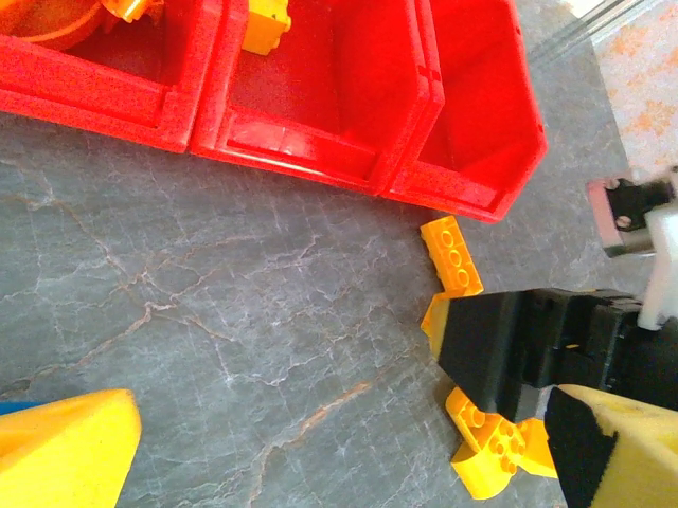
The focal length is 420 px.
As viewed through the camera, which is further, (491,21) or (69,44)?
(491,21)

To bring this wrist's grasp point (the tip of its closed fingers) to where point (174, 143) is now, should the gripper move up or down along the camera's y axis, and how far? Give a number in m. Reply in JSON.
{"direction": "up", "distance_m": 0.087}

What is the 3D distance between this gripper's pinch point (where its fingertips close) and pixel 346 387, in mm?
161

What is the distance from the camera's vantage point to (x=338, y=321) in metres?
0.257

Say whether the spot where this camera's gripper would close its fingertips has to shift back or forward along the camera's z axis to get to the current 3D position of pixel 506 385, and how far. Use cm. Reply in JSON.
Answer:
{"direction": "forward", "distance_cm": 9.7}

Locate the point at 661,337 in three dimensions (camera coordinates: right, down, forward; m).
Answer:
(0.125, 0.031, 0.157)

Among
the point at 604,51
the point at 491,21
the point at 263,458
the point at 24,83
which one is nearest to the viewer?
the point at 24,83

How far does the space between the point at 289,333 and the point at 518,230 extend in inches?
10.51

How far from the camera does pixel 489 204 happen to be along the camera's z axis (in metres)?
0.318

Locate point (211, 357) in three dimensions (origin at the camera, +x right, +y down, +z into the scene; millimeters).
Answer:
(-62, 52, 210)

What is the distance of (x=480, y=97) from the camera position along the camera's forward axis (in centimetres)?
34.7

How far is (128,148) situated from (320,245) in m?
0.121

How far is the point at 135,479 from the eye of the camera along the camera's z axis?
17.9 centimetres

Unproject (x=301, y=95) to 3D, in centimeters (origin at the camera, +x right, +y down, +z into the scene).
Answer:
(-2.2, -11.0, 28.6)

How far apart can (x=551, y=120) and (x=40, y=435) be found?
570 mm

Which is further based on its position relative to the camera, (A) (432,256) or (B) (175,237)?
(A) (432,256)

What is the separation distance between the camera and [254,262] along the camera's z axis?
237mm

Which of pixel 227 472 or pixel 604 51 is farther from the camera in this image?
pixel 604 51

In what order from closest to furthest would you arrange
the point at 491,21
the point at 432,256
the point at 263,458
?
the point at 263,458, the point at 432,256, the point at 491,21

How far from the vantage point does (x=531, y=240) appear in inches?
15.98

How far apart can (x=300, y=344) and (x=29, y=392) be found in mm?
127

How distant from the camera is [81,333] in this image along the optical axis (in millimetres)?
182

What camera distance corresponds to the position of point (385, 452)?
0.251 metres

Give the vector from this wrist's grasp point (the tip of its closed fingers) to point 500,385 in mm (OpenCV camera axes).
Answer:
(76, 26, 98)

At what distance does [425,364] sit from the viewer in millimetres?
287

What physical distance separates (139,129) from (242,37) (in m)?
0.062

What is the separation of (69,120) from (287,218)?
0.401 ft
